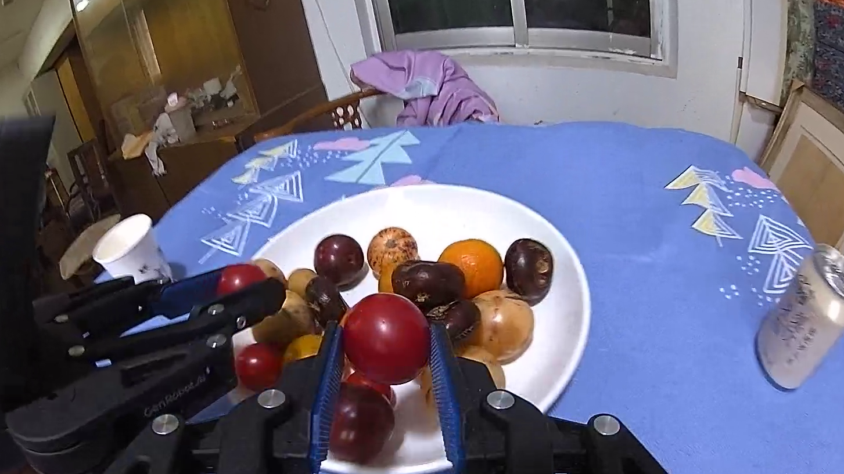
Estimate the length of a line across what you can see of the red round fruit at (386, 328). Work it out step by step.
Real span ~ 3.1 cm
Endpoints: (386, 293), (386, 383)
Apparent span = 383 - 293 = 90 px
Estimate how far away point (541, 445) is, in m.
0.062
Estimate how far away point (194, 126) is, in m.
1.178
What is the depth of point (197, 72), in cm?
125.3
